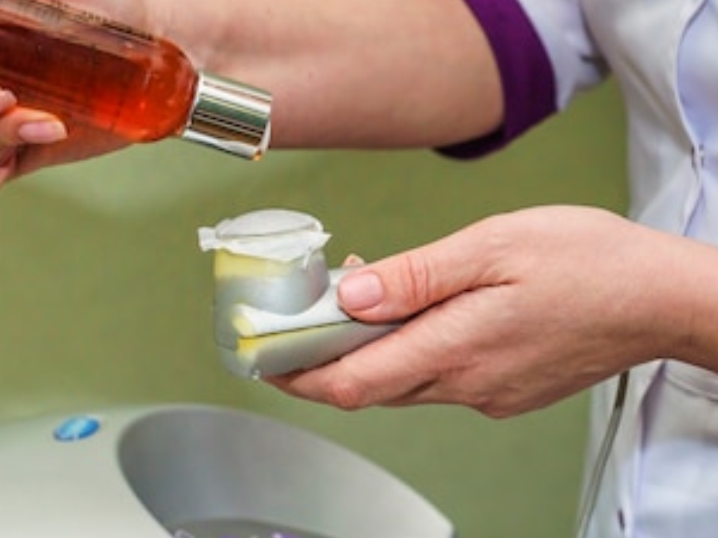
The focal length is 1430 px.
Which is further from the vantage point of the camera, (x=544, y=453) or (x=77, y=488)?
(x=544, y=453)

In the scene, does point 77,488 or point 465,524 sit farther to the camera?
point 465,524

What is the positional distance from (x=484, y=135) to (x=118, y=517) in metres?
0.41

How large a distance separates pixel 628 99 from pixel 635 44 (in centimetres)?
9

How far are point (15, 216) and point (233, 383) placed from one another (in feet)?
0.87

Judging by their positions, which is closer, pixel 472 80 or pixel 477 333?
pixel 477 333

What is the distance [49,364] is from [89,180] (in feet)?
0.51

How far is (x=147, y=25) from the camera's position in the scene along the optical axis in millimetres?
882

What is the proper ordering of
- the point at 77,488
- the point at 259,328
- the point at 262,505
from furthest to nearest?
the point at 262,505 → the point at 77,488 → the point at 259,328

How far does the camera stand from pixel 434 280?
713 millimetres

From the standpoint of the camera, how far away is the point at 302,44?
96 centimetres

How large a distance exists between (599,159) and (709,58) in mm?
672

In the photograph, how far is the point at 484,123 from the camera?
3.47ft

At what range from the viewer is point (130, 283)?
1.23 meters

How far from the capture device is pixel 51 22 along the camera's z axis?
0.76 meters

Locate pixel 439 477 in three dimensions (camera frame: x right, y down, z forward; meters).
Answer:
(0.08, 0.21, 1.47)

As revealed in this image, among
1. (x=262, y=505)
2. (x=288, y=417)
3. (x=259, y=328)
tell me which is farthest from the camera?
(x=288, y=417)

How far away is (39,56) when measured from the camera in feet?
2.49

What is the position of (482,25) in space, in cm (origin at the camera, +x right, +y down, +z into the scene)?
(9, -17, 102)

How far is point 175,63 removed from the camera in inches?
29.7

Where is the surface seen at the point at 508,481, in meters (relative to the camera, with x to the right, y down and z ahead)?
(0.16, 0.23, 1.52)

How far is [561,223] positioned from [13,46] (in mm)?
299

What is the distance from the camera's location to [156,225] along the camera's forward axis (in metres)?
1.24
